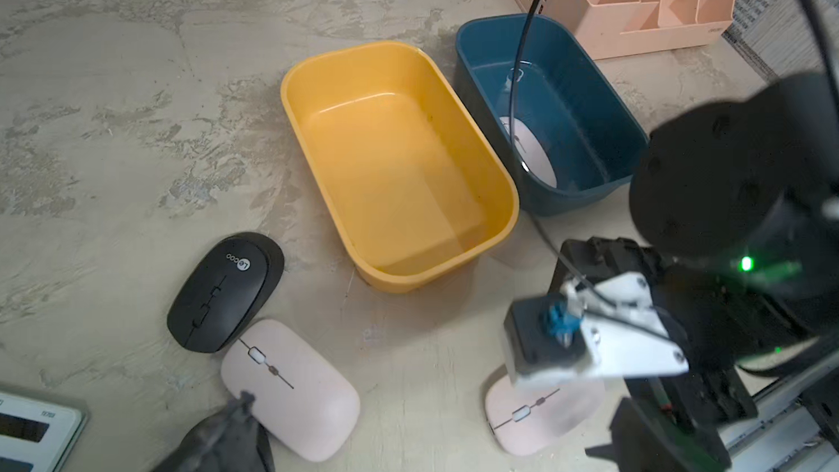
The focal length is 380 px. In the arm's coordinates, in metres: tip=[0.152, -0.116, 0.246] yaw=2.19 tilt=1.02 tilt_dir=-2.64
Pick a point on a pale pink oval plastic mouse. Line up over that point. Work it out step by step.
Pale pink oval plastic mouse: pixel (305, 406)
Where the gripper would land: (386, 440)
Offset right in the picture ≈ -0.063 m
Offset up in the picture ≈ 0.020 m
Picture right, in the arm's axes = (cos(yaw), sin(yaw)) = (cos(2.19), sin(2.19)) = (-0.580, 0.814)
Picture up, in the arm's axes = (-sin(yaw), cos(yaw)) = (-0.814, -0.580)
Move = offset right * picture right + offset up * picture up = -0.063 * (-0.580, 0.814) + 0.020 * (-0.814, -0.580) = (0.020, -0.063) m
New position = tip + move = (0.152, -0.116) + (0.020, -0.063) = (0.172, -0.179) m
Distance to move = sqrt(0.020^2 + (-0.063)^2) = 0.066 m
Lined up before moving (within 0.02 m)? 0.066 >= 0.02, so no
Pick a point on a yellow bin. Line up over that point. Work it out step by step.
Yellow bin: pixel (413, 179)
Where the gripper would land: (386, 440)
Offset right in the picture ≈ 0.010 m
Offset up in the picture ≈ 0.224 m
Picture right, in the arm's axes = (cos(yaw), sin(yaw)) = (cos(2.19), sin(2.19)) = (-0.580, 0.814)
Picture up, in the arm's axes = (-sin(yaw), cos(yaw)) = (-0.814, -0.580)
Move = offset right * picture right + offset up * picture up = 0.010 * (-0.580, 0.814) + 0.224 * (-0.814, -0.580) = (-0.188, -0.122) m
New position = tip + move = (0.152, -0.116) + (-0.188, -0.122) = (-0.036, -0.238) m
Distance to move = sqrt((-0.188)^2 + (-0.122)^2) = 0.224 m
Lined up before moving (within 0.02 m)? 0.224 >= 0.02, so no
